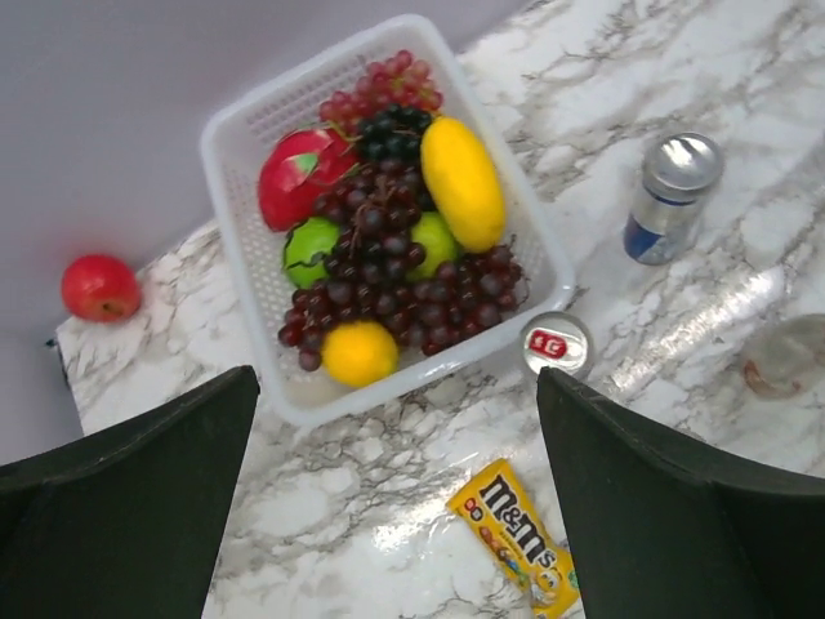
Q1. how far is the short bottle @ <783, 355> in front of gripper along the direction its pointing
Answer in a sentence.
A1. The fingertips would draw even with the short bottle @ <783, 355> after a forward move of 14.5 cm.

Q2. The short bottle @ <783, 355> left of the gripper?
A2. no

